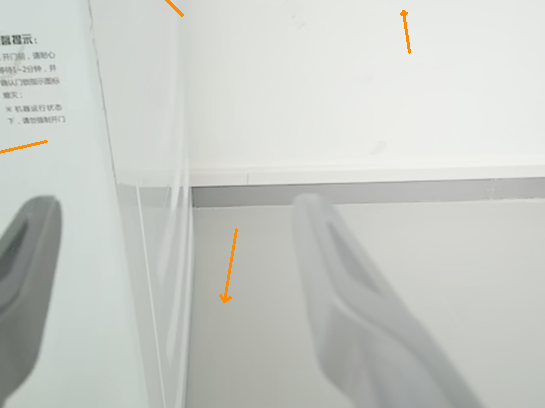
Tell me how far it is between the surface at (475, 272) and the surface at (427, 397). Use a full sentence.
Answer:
Taking depth into account, the surface at (475, 272) and the surface at (427, 397) are 89.0 cm apart.
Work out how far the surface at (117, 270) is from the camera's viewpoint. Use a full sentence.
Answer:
Measured from the camera, the surface at (117, 270) is 33.7 cm away.
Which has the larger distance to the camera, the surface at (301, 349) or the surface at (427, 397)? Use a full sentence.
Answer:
Between the surface at (427, 397) and the surface at (301, 349), the one that lies farther from the camera is the surface at (301, 349).
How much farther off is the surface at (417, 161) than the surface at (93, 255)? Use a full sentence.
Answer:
The depth offset of the surface at (417, 161) relative to the surface at (93, 255) is 68.6 cm.
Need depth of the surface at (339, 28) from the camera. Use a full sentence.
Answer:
The depth of the surface at (339, 28) is 88.3 cm.
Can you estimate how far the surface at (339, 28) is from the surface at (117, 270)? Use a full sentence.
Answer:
The real-world distance between the surface at (117, 270) and the surface at (339, 28) is approximately 64.9 cm.
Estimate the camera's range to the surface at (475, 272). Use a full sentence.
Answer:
In this image, the depth of the surface at (475, 272) is roughly 92.1 cm.
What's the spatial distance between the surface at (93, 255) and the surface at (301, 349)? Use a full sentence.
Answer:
Between the surface at (93, 255) and the surface at (301, 349), the distance is 50.4 cm.
